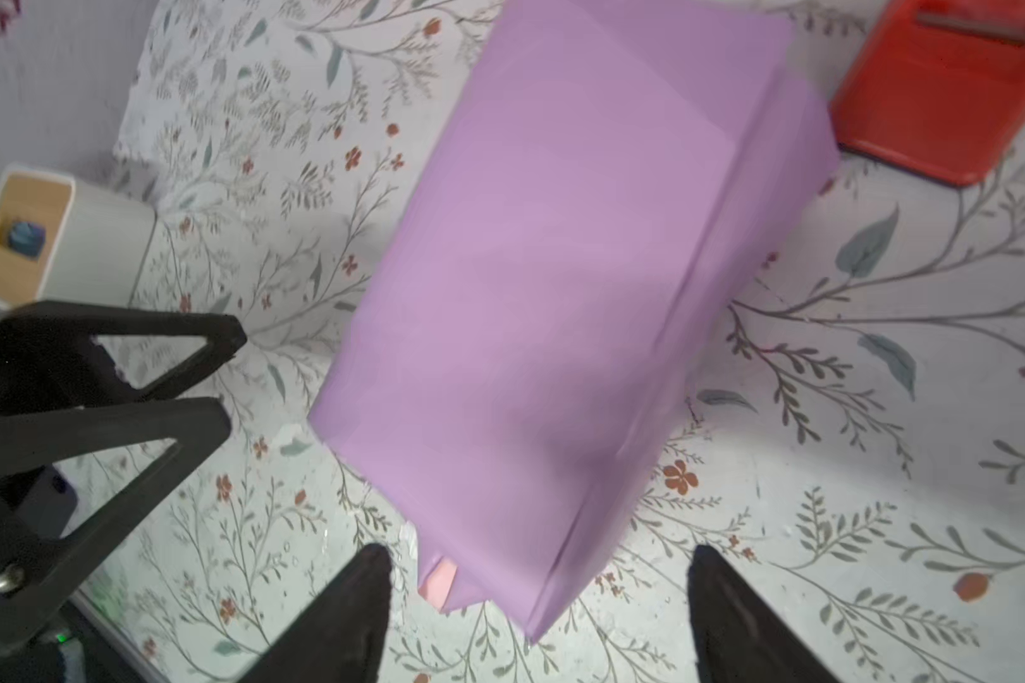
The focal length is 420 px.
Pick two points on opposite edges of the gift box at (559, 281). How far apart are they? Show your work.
Actual size ≈ 12.9 cm
Opposite edges: (412, 197), (693, 359)
Size in pixels = √((693 - 412)² + (359 - 197)²) = 324 px
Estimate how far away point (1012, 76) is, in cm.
12.6
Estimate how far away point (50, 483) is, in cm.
16.8
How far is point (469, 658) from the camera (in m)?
0.221
